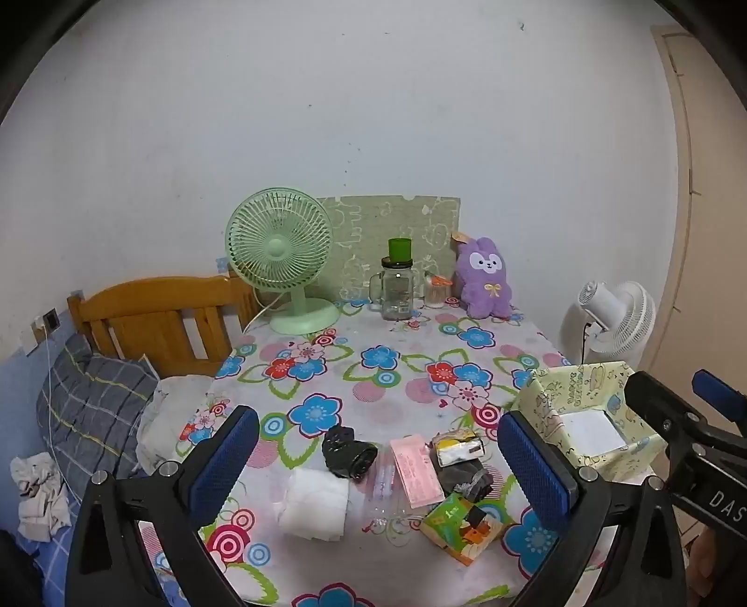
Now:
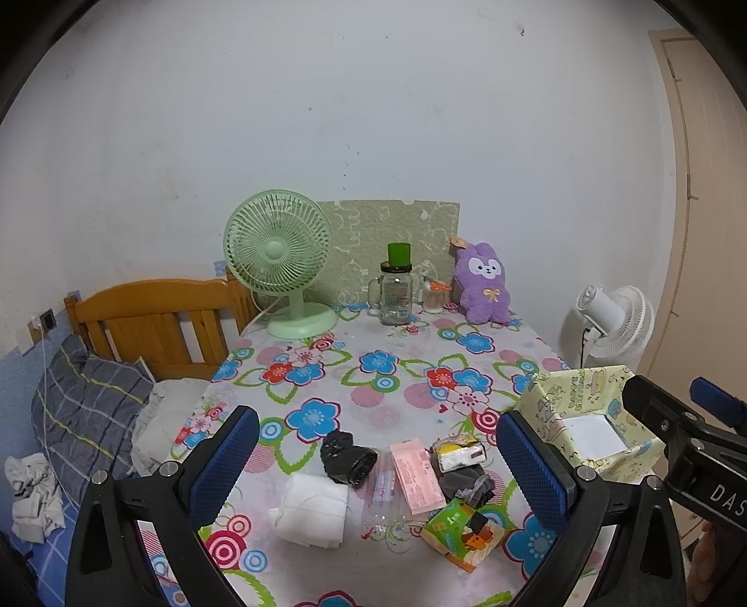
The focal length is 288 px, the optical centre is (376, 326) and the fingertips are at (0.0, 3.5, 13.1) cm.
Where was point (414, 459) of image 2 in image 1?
[414, 454]
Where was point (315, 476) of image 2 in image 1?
[317, 471]
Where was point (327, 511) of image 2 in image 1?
[329, 505]
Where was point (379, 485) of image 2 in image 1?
[380, 479]
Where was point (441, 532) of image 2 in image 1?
[440, 526]
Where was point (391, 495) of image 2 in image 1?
[391, 489]
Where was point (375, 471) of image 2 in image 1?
[375, 466]
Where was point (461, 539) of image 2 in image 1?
[459, 533]
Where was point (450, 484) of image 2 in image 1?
[449, 478]
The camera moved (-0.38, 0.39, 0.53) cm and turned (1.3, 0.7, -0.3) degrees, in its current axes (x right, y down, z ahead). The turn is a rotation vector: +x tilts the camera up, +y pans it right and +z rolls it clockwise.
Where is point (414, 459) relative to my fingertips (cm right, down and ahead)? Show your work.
In image 1: (414, 454)
Lens distortion: small
Corrected for the turn = (414, 454) rotated by (-1.3, -0.7, 0.3) degrees = (410, 462)
Disparity in x = 410 - 414 = -4 px, too small to triangulate
Depth by eye ≈ 30.1 cm
Right of the camera ≈ 4.3 cm
Down from the camera ≈ 15.2 cm
From the fingertips = (right, down, depth) - fingertips = (4.3, 15.2, 30.1) - (0.0, 3.5, 13.1) = (4.3, 11.7, 17.0) cm
Between the fingers? no
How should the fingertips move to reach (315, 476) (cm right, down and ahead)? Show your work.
In image 1: (317, 471)
Lens distortion: too large to triangulate
Depth by eye ≈ 29.4 cm
Right of the camera ≈ -7.0 cm
Down from the camera ≈ 17.3 cm
From the fingertips = (right, down, depth) - fingertips = (-7.0, 17.3, 29.4) - (0.0, 3.5, 13.1) = (-7.0, 13.8, 16.3) cm
Between the fingers? no
